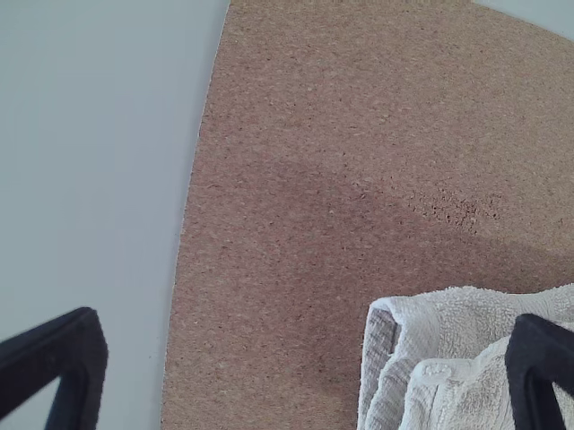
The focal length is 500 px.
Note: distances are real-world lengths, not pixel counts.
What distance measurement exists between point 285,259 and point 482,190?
0.336 ft

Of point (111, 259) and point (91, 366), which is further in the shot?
point (111, 259)

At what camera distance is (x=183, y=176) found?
22.0 centimetres

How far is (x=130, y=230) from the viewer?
0.217 m

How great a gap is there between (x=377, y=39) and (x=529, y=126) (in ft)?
0.306

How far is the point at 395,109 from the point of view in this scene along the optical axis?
22.9cm

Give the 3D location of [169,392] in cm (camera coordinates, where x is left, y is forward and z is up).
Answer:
(6.7, 21.5, -8.0)

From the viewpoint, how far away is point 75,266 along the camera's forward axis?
214 mm

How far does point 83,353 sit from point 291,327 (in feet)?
0.481

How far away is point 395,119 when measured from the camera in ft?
0.750

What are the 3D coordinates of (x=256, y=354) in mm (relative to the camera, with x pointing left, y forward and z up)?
(24, 220, -60)

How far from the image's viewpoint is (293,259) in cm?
22.3

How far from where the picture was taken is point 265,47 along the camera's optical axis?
0.731ft

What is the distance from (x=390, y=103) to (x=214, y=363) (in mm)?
148

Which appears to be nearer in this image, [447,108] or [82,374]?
[82,374]

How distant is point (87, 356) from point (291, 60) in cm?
17.8

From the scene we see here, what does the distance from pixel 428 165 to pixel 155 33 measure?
149 millimetres

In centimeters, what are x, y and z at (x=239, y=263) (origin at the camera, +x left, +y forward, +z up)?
(3.1, 22.0, -1.8)

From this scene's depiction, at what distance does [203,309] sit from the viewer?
218 millimetres

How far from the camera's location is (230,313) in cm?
21.9

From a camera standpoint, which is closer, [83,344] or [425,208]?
[83,344]
